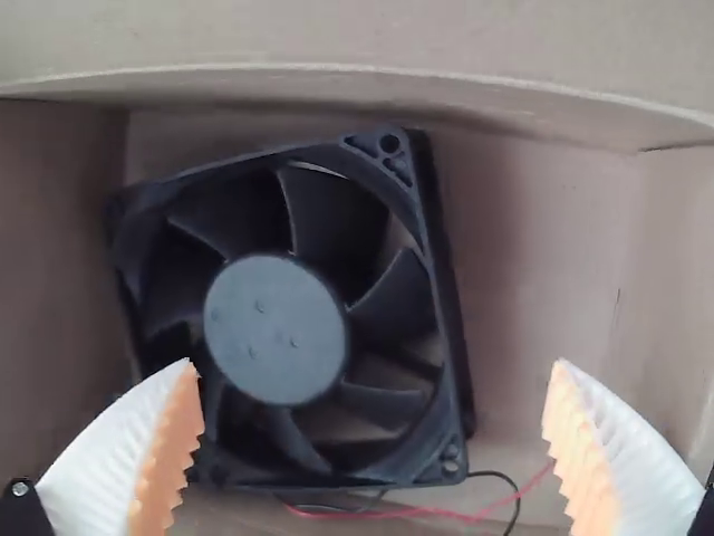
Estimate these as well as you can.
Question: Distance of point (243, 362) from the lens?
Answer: 15.5 centimeters

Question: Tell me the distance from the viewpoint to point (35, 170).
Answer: 14.7 centimeters

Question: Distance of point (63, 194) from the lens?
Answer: 16.1 centimeters

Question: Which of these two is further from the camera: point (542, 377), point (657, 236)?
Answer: point (542, 377)

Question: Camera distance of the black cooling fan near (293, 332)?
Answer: 15.0 centimeters

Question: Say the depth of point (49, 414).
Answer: 16.4 centimeters

